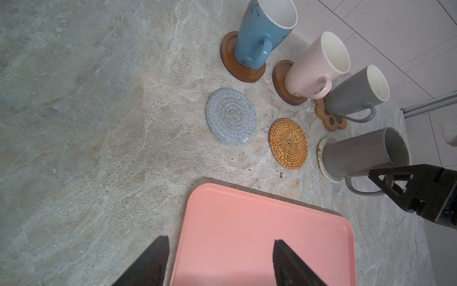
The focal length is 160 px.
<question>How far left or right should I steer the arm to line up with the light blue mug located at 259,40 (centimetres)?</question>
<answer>right: 6.8 centimetres</answer>
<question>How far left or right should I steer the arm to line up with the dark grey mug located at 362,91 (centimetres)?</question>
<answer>right: 31.0 centimetres</answer>
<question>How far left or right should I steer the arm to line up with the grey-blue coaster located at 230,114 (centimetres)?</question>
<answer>right: 2.3 centimetres</answer>
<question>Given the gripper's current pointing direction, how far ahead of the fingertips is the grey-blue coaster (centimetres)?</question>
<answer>24.2 centimetres</answer>
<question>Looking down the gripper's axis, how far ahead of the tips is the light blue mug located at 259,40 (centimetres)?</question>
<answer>25.4 centimetres</answer>
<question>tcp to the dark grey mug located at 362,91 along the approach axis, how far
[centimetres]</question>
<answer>29.7 centimetres</answer>
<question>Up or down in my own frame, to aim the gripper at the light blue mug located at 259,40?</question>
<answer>up</answer>
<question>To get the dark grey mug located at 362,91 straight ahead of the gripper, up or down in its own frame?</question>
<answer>up</answer>
